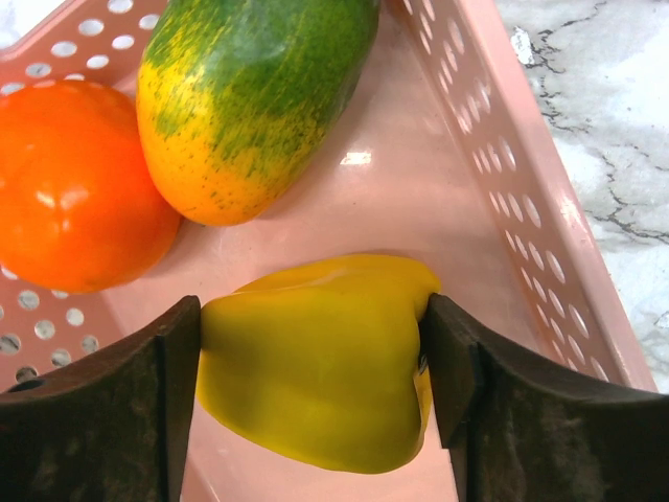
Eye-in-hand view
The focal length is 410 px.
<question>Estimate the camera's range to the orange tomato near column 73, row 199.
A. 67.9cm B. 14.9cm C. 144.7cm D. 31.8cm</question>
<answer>B</answer>
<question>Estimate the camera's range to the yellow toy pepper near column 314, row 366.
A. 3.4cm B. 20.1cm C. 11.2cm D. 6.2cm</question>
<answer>C</answer>
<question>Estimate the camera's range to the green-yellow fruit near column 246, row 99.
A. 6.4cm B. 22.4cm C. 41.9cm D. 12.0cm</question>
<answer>D</answer>
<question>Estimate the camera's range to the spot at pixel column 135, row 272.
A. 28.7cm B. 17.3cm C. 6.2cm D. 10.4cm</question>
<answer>B</answer>
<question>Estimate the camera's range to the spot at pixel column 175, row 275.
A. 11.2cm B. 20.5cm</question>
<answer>B</answer>
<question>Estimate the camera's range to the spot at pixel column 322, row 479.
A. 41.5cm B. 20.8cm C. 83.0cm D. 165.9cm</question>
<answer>B</answer>
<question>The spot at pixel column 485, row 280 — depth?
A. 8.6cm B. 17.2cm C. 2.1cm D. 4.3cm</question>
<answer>B</answer>
